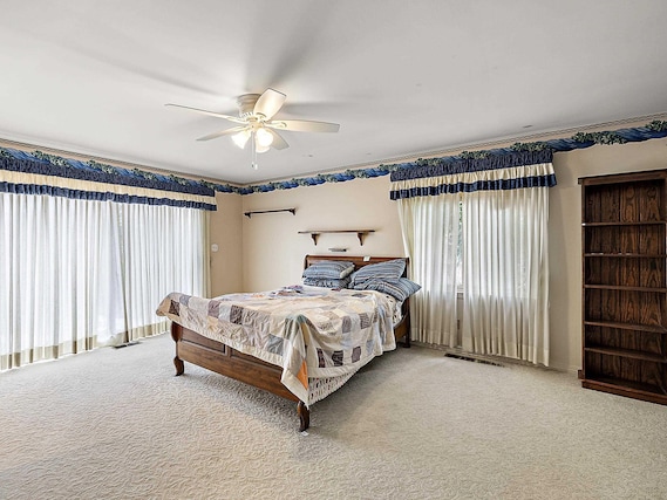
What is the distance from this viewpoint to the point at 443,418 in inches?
109

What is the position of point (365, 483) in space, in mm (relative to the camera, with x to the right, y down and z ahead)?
(182, 1378, 2024)

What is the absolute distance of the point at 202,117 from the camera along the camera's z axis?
307 centimetres

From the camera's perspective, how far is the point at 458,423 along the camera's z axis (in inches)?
106

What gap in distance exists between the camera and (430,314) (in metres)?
4.49

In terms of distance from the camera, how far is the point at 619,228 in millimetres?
3439

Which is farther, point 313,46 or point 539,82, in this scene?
point 539,82

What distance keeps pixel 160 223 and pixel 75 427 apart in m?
3.23

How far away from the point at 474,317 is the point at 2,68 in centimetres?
480

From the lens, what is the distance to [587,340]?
352 centimetres

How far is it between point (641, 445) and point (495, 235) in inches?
87.1

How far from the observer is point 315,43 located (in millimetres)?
1948

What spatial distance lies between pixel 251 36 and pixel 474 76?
5.08 feet

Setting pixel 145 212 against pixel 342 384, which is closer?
pixel 342 384

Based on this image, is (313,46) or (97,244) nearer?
(313,46)

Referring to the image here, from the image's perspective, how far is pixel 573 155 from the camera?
369cm

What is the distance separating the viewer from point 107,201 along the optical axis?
448 cm

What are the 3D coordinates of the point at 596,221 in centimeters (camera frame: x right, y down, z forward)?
(257, -28, 347)

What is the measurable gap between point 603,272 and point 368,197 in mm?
2826

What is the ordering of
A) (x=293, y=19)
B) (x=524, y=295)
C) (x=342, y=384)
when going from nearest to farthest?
(x=293, y=19) < (x=342, y=384) < (x=524, y=295)

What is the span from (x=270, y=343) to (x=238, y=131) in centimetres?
176

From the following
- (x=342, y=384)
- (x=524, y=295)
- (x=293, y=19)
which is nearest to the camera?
(x=293, y=19)

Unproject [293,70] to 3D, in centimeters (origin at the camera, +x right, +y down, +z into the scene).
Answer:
(-27, -119, 225)
